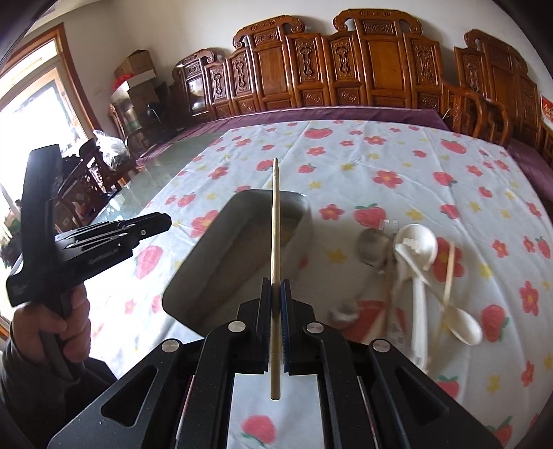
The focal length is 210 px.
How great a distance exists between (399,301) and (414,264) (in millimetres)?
44

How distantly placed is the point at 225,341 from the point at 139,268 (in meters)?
0.363

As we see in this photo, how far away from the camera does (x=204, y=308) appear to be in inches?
10.07

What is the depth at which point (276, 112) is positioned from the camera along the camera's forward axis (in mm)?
1170

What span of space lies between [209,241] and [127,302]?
20.1cm

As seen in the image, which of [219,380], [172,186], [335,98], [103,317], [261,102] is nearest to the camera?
[219,380]

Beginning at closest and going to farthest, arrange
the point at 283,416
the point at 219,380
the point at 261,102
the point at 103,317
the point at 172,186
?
1. the point at 219,380
2. the point at 283,416
3. the point at 103,317
4. the point at 172,186
5. the point at 261,102

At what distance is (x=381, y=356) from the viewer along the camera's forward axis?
5.9 cm

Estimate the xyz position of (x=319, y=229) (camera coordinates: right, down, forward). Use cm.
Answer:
(6.3, -0.6, 30.2)

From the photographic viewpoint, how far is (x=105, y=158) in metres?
1.320

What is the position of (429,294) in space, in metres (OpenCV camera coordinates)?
(0.178, 0.071, 0.191)

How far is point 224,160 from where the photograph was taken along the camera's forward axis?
553 mm

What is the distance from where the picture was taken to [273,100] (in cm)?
120.8

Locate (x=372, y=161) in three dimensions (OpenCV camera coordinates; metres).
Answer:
(0.199, -0.148, 0.387)

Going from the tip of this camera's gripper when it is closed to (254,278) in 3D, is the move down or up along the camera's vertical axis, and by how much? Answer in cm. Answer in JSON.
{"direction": "down", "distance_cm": 2.2}

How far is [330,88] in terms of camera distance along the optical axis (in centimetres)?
101.3

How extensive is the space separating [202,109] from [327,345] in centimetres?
187.1

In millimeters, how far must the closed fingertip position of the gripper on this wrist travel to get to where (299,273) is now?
134

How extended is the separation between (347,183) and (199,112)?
1662 millimetres

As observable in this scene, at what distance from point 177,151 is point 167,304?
753 mm

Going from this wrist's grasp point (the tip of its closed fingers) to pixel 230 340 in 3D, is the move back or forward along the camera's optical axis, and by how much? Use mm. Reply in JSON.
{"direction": "back", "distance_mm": 59}

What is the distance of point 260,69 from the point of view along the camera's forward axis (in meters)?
1.106

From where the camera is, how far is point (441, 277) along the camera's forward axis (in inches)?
7.79

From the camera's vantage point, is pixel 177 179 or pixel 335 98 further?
pixel 335 98

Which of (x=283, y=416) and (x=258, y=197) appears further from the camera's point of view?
(x=258, y=197)

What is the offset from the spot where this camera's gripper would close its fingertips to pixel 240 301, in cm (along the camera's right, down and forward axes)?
(-4.5, 4.8, 12.3)

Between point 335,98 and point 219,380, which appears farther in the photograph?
point 335,98
